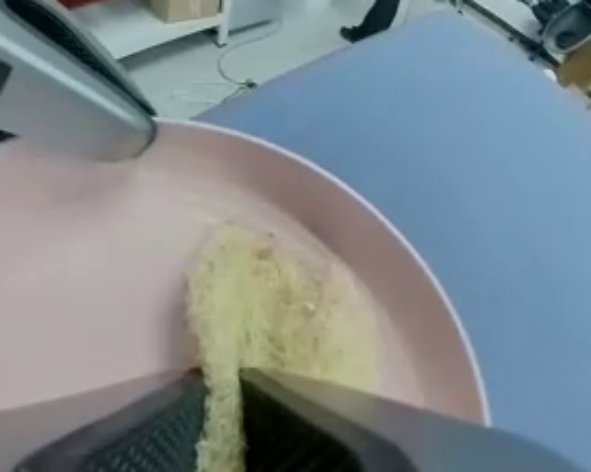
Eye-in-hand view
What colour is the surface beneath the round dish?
The surface is blue.

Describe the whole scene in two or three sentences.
A gripper with dark, textured pads is pinching a pale yellow, fibrous, sponge-like item over a round pink dish. The dish rests on a blue surface. Behind it are a pale floor with a cable, part of a white shelf and some brown boxy items.

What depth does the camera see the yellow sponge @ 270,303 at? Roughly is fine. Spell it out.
One hundred twenty-two millimetres.

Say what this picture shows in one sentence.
The picture shows a gripper holding a pale, fibrous, sponge-like object in a pink dish on a table.

